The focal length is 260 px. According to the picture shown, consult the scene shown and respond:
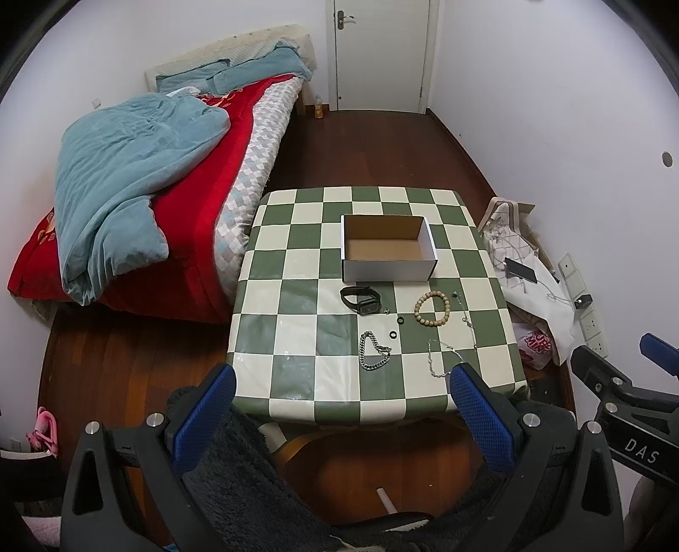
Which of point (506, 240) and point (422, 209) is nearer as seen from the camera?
point (422, 209)

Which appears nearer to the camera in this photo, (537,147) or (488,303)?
(488,303)

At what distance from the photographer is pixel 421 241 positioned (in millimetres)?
541

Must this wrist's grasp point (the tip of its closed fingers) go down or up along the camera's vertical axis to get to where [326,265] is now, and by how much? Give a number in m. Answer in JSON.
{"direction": "up", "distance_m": 0.081}

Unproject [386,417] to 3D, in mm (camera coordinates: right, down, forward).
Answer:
(74, 213, 387)

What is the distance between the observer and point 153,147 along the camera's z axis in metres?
0.610

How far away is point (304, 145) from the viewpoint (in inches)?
65.03

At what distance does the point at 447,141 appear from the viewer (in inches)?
68.38

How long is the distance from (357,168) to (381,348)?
132.2 centimetres

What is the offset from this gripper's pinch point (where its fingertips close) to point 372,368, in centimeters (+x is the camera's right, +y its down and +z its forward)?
(5.2, 10.0, 29.0)

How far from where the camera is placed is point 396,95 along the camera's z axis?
1.887 meters

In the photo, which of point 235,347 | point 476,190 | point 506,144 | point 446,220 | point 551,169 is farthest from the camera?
point 476,190

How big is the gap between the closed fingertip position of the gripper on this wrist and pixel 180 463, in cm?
9.2

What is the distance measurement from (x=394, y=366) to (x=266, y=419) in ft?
0.781

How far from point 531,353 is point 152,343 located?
147.5 cm

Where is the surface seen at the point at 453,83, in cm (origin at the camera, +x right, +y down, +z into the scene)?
(85.0, -154.4, 137.8)

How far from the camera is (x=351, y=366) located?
426 millimetres

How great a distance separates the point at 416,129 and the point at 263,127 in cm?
147.6

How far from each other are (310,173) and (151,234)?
113.4 centimetres

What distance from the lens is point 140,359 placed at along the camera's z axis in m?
0.824

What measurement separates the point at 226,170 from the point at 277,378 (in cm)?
62.6

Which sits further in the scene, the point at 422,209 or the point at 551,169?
the point at 551,169

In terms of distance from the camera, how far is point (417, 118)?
1977 mm

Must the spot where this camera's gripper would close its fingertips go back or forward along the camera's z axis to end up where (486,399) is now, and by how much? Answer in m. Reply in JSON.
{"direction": "back", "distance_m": 0.053}

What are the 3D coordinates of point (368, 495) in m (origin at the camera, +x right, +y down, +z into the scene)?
(0.084, 0.643, 0.616)

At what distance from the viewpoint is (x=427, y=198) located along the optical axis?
65.4cm

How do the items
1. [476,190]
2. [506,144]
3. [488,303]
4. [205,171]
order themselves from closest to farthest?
[488,303], [205,171], [506,144], [476,190]
